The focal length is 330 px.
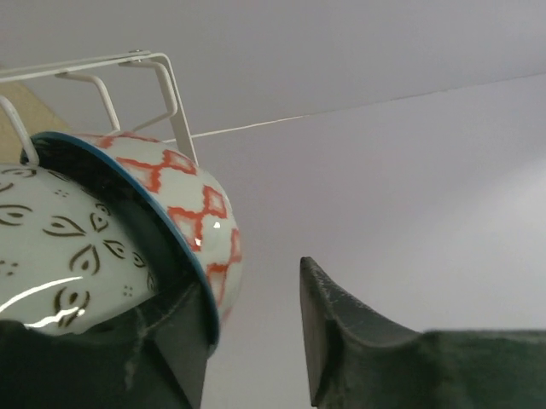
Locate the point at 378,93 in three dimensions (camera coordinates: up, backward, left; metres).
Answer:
(0.188, -0.544, -0.166)

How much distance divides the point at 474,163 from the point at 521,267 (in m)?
0.169

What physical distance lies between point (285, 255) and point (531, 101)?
495 millimetres

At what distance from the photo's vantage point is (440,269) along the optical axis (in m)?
0.469

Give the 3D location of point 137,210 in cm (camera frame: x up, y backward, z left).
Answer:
(-0.1, -11.6, 4.9)

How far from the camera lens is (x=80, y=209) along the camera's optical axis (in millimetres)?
102

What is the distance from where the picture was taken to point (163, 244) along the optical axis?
0.116m

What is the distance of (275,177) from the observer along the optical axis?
528 millimetres

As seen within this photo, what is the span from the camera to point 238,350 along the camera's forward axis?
44.2 cm

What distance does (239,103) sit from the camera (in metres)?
0.509

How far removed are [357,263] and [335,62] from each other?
0.945 feet

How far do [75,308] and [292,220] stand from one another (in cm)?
42.5

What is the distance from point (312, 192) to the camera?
1.701ft

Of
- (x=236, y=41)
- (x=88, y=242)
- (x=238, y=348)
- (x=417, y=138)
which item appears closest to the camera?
(x=88, y=242)

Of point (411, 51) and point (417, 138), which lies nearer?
point (411, 51)

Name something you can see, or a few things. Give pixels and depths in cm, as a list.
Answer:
- dish rack [166,81]: 18.6 cm
- white leaf-patterned bowl [60,247]: 8.9 cm
- blue-rimmed red-diamond bowl [200,209]: 11.7 cm

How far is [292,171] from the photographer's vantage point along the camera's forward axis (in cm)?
53.1

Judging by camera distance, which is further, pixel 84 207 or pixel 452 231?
pixel 452 231
